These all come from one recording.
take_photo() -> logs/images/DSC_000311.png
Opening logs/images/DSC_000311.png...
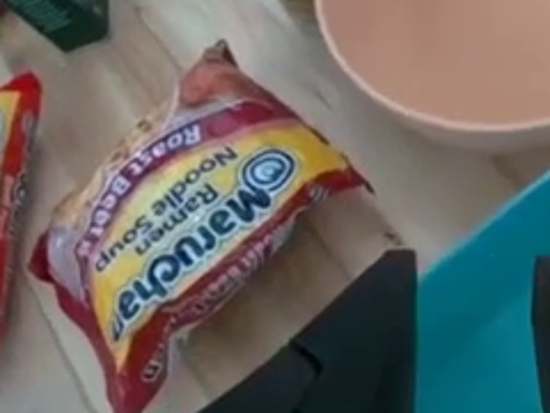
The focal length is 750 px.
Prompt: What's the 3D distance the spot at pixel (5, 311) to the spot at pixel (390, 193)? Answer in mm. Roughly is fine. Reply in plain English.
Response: ~196 millimeters

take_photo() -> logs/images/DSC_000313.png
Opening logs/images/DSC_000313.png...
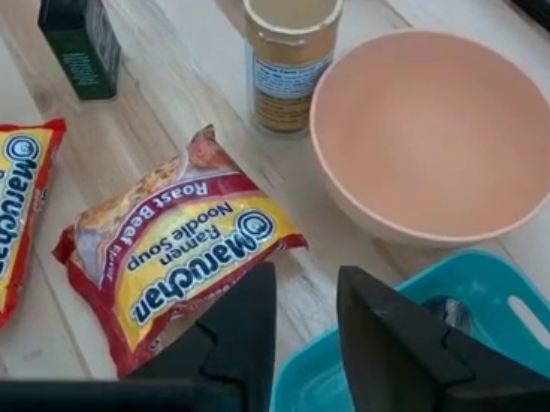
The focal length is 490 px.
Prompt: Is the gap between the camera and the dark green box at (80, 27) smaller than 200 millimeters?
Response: no

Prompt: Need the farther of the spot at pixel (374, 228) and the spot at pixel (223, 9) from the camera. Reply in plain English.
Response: The spot at pixel (223, 9) is further away.

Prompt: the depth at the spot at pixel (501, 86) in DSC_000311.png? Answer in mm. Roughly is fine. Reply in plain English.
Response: 307 millimeters.

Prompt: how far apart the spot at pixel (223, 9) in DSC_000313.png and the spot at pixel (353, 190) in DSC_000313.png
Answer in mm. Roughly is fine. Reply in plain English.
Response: Roughly 212 millimeters in a straight line.

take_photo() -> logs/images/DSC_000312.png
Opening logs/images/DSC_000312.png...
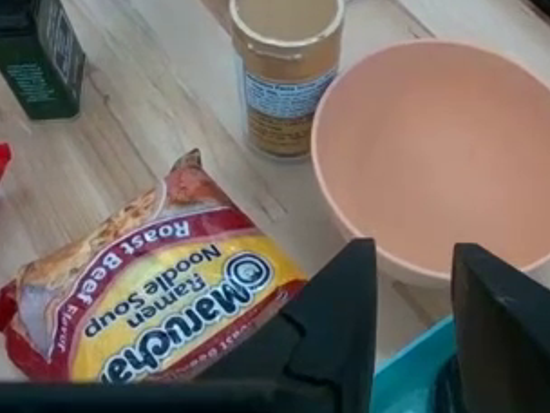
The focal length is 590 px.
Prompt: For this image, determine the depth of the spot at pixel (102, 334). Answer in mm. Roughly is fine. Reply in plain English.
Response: About 275 millimeters from the camera.

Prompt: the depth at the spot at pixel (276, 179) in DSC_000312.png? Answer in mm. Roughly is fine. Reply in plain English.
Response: Close to 375 millimeters.

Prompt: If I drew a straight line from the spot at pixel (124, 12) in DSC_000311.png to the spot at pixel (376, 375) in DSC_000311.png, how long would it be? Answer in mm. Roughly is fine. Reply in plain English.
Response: That's roughly 394 millimeters.

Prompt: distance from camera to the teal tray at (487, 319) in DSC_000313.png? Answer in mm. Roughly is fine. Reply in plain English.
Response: About 299 millimeters.

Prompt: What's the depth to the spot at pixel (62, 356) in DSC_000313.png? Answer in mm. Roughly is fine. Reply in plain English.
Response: That's 299 millimeters.

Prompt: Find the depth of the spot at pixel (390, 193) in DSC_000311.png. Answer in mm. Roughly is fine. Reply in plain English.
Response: Approximately 324 millimeters.

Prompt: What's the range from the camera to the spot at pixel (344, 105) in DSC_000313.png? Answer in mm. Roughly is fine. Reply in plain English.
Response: About 329 millimeters.

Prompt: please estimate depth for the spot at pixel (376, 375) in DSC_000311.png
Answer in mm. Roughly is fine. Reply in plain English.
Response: About 69 millimeters from the camera.

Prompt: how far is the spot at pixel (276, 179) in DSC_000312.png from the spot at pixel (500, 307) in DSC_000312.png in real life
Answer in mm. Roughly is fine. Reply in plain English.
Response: Approximately 302 millimeters.

